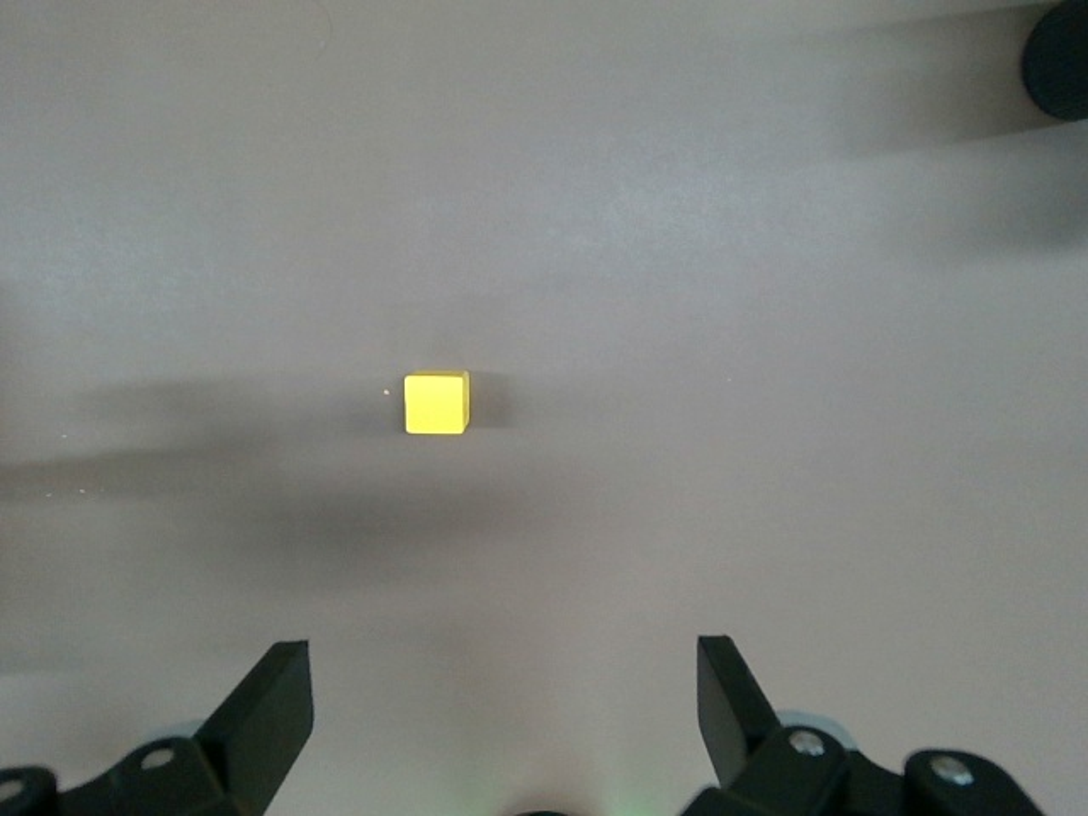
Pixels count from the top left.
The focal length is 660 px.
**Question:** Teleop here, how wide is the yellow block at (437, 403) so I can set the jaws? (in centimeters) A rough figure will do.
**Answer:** I'd estimate 6cm.

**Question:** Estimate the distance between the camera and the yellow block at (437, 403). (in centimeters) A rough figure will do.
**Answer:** That's 55cm.

